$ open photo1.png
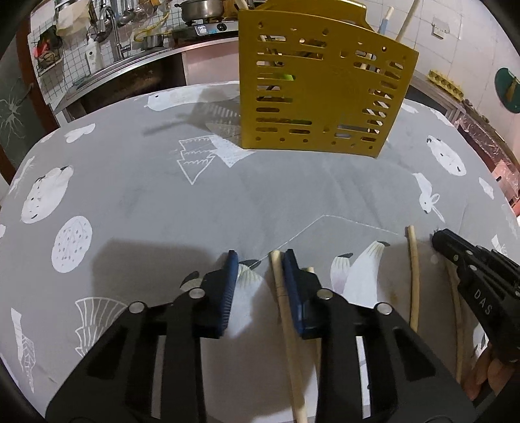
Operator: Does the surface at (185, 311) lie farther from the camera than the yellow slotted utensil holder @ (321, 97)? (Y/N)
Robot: N
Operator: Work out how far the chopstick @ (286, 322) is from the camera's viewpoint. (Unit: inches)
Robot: 4.0 inches
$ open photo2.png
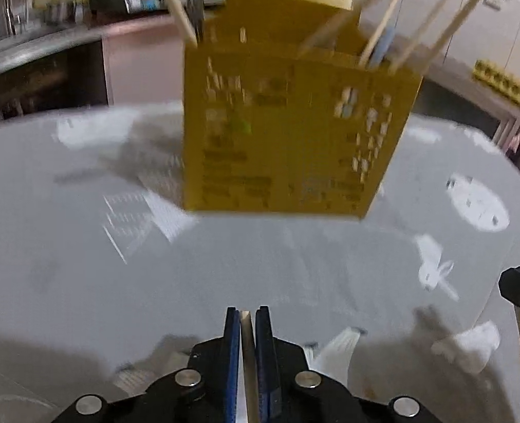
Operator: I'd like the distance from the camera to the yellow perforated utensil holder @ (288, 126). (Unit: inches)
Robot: 7.7 inches
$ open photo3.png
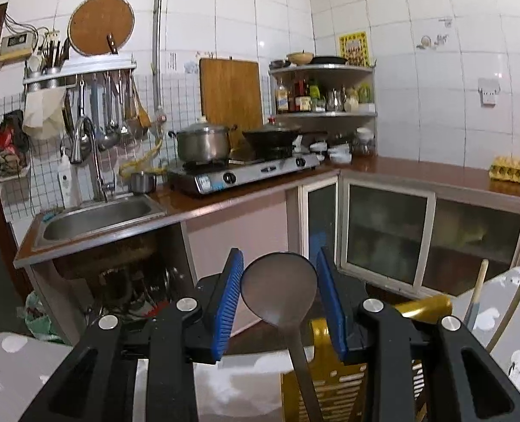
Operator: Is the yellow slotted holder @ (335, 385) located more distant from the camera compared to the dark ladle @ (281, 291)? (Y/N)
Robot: Y
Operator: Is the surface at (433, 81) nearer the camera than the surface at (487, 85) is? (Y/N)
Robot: N
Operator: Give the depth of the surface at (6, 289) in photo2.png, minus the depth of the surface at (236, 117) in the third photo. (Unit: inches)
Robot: -55.1 inches
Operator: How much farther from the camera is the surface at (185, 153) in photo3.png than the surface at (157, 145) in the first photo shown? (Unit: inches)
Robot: 36.3 inches
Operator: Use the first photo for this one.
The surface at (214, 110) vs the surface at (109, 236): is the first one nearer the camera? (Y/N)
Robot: N
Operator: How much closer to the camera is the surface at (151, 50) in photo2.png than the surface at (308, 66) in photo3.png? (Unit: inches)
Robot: 21.9 inches
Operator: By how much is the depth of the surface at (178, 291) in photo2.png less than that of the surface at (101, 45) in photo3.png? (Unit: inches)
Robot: 30.3 inches
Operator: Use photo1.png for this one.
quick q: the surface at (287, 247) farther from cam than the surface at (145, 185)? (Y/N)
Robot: N
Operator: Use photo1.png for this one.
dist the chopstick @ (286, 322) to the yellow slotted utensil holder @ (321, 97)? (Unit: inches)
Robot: 6.5 inches
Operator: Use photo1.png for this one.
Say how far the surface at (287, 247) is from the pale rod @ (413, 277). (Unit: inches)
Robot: 4.0 inches
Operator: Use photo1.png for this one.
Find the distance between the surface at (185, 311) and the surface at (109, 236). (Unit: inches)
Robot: 4.3 inches
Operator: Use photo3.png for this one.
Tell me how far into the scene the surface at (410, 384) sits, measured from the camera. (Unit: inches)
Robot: 1.7 inches
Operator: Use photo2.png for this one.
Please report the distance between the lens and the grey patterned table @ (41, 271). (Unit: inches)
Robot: 6.9 inches
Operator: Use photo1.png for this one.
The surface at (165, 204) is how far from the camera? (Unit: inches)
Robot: 5.7 inches
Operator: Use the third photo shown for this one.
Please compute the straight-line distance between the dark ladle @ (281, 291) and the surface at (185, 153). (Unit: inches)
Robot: 42.5 inches
